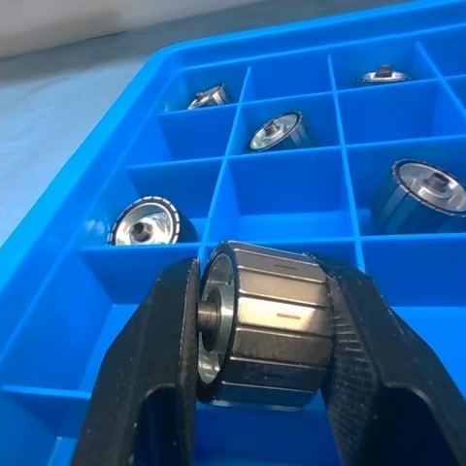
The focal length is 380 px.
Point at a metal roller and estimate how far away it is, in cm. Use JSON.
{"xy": [264, 320], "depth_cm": 7.1}
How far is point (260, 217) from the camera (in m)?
0.190
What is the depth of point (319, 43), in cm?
23.6
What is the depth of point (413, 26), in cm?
21.9
